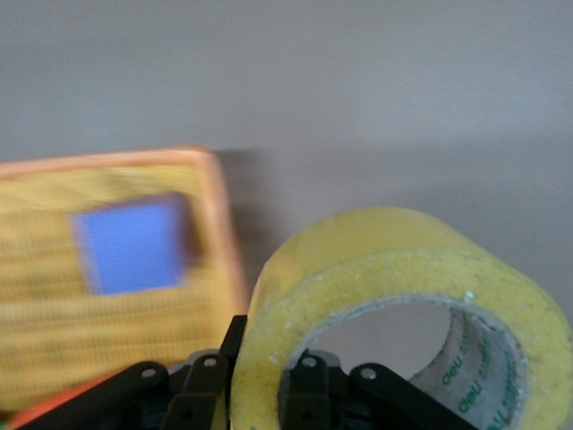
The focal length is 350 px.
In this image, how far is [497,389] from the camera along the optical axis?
120 millimetres

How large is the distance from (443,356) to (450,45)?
0.850 feet

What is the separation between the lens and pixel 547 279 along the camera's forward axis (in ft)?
1.11

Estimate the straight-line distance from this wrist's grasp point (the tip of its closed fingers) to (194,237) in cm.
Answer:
15.3

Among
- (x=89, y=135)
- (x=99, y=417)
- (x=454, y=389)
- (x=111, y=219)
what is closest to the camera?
(x=99, y=417)

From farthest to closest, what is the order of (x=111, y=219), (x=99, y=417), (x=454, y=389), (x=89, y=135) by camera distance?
(x=89, y=135), (x=111, y=219), (x=454, y=389), (x=99, y=417)

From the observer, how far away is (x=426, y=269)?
97 millimetres

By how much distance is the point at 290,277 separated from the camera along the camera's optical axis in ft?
0.36

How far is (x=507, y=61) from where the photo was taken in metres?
0.30

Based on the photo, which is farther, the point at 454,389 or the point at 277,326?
the point at 454,389

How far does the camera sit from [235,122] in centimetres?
29.5

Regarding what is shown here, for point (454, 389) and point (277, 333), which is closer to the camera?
point (277, 333)

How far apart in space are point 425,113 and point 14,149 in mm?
353

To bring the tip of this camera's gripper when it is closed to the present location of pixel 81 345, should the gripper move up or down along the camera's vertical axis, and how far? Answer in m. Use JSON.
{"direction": "down", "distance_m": 0.055}

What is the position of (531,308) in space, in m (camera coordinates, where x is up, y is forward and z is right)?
(-0.026, 0.099, 0.070)

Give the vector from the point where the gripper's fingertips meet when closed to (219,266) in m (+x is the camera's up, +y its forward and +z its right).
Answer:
(0.029, 0.080, -0.039)

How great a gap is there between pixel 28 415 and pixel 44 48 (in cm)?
31.9

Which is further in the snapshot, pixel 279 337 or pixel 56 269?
pixel 56 269

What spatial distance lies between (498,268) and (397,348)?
27.8 cm

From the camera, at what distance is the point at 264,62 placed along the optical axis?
0.29 m

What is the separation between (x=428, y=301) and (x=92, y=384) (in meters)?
0.33

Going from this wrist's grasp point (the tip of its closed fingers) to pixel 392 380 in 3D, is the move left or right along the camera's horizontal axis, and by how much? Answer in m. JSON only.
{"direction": "right", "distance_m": 0.042}

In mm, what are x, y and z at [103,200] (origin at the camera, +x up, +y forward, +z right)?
(16, 288, -156)

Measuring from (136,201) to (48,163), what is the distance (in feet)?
0.19

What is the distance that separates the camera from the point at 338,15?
0.28m

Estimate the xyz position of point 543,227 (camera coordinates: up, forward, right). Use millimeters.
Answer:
(-9, 328, 242)

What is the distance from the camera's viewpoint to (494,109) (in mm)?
305
